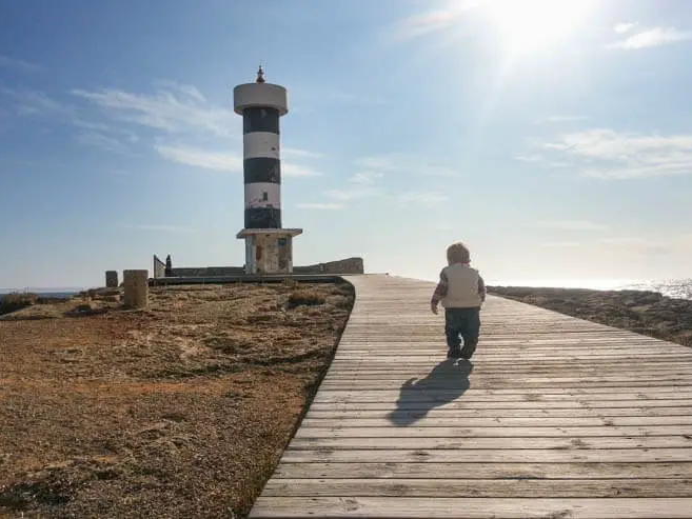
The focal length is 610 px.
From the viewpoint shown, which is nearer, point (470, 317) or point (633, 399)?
point (633, 399)

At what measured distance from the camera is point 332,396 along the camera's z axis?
5.70m

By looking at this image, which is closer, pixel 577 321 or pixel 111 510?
pixel 111 510

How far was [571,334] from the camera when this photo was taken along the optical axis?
350 inches

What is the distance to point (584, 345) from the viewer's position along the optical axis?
310 inches

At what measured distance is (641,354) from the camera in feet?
23.6

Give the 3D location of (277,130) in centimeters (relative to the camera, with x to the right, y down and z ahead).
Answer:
(-405, -766, 3612)

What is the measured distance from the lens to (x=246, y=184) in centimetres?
3526

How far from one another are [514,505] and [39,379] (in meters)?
8.62

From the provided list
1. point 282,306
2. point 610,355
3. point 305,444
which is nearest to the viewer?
point 305,444

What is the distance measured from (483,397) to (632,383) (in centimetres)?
154

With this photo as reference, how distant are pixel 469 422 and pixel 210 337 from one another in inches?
374

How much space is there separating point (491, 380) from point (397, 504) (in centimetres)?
316

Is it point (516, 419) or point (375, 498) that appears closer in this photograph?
point (375, 498)

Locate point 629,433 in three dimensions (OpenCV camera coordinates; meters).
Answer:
(2.03, 1.24, 4.34)

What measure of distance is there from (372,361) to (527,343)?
2331 mm

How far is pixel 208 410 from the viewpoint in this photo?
7.95 metres

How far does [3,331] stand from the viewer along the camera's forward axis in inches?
588

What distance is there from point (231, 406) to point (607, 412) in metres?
4.92

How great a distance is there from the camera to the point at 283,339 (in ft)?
43.1

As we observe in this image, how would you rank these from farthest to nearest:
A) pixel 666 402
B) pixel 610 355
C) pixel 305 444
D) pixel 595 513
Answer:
pixel 610 355 > pixel 666 402 > pixel 305 444 > pixel 595 513

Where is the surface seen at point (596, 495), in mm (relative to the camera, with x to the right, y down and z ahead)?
(1367, 1287, 3307)

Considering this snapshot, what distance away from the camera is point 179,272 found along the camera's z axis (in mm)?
37542
